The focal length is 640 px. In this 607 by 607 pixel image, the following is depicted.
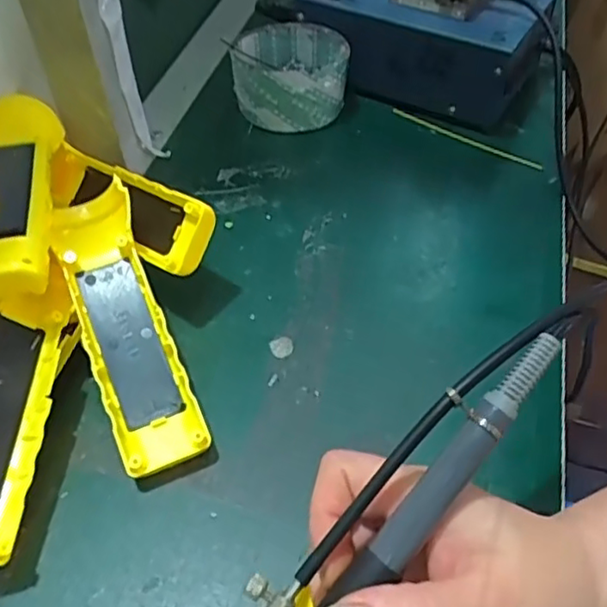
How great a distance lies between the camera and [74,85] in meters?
0.414

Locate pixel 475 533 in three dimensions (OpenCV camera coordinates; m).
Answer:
(0.059, 0.079, 0.222)

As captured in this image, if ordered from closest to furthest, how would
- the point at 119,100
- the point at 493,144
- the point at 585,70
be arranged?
the point at 119,100 → the point at 493,144 → the point at 585,70

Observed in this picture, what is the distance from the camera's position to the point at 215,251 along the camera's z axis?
42.4 cm

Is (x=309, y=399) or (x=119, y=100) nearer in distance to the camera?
(x=309, y=399)

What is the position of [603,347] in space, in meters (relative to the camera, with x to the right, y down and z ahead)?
(0.357, 0.053, 0.765)

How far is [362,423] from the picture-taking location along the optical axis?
33.9 centimetres

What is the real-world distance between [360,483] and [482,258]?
0.239m

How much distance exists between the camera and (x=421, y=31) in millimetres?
512

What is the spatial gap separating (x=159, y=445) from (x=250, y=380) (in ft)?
0.206

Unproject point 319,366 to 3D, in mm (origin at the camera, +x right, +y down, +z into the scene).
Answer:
(9, 36, 363)

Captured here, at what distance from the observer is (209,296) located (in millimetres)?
398

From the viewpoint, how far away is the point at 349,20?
1.732ft

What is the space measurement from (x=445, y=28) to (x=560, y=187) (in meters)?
0.153

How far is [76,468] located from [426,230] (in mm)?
268

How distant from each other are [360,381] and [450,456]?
13.7cm

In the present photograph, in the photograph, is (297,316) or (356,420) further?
(297,316)

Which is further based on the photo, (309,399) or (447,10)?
(447,10)

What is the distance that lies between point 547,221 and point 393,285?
0.451ft

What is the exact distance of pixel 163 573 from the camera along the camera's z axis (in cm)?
29.0

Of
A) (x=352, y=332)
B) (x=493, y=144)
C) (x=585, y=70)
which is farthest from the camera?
(x=585, y=70)

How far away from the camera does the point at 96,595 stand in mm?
286

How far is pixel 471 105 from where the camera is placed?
0.508 metres
